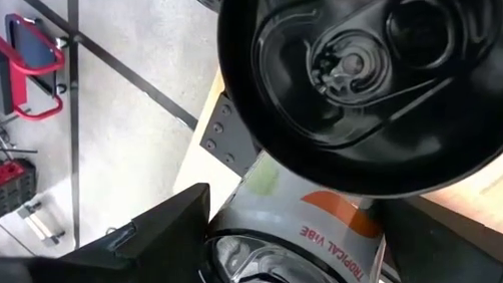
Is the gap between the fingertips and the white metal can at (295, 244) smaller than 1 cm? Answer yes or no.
No.

